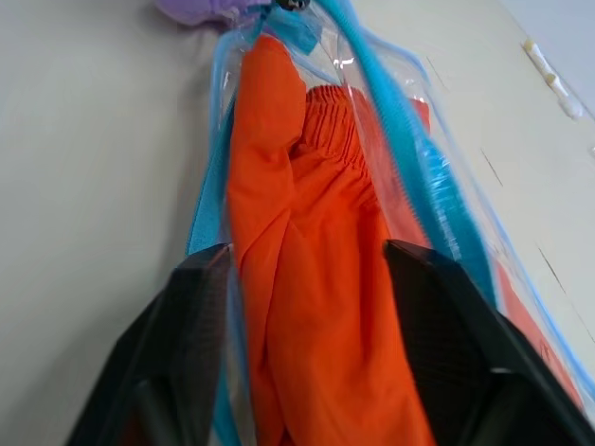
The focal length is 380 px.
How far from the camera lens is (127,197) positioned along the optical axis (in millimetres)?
142

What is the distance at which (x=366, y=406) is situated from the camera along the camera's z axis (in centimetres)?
11.0

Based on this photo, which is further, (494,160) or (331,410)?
(494,160)

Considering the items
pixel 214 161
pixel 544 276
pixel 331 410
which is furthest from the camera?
pixel 544 276

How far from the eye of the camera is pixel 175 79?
0.18 meters

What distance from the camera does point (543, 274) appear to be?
273 mm

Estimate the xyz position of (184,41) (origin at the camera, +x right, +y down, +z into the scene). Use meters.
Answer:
(-0.061, -0.098, 0.198)

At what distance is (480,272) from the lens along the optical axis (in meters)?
0.09

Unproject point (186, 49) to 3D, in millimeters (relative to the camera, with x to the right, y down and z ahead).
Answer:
(-59, -92, 195)

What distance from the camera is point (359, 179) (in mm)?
170

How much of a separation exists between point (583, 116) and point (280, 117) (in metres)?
0.60

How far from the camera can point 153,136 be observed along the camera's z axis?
16.0 cm

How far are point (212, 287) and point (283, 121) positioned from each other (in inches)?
3.30

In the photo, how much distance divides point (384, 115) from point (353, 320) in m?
0.07

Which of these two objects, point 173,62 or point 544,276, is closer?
point 173,62

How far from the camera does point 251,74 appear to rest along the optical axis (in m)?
0.14

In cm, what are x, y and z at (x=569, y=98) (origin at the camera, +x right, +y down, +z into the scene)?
(41.6, -19.1, 56.9)

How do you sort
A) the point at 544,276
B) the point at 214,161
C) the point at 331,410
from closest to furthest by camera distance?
1. the point at 331,410
2. the point at 214,161
3. the point at 544,276

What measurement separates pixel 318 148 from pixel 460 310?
111mm

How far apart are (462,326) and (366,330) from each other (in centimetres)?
6.7

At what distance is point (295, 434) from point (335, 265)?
60 millimetres

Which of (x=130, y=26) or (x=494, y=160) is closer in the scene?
(x=130, y=26)

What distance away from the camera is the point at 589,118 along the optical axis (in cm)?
55.4
